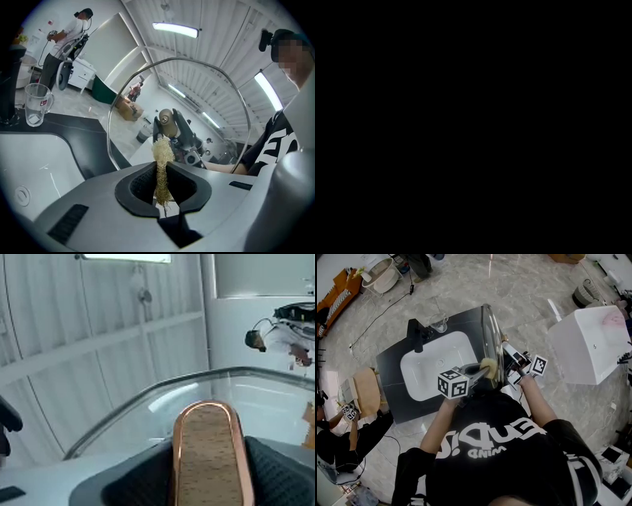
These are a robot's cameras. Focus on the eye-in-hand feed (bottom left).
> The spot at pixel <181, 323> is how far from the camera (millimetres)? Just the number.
2963
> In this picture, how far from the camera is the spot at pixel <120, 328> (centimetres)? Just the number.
220.9
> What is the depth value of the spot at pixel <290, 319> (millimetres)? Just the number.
1093
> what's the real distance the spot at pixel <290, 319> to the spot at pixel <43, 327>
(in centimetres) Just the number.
213.9
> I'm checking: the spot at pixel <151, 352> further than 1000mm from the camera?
yes
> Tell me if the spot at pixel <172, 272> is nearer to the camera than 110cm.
no
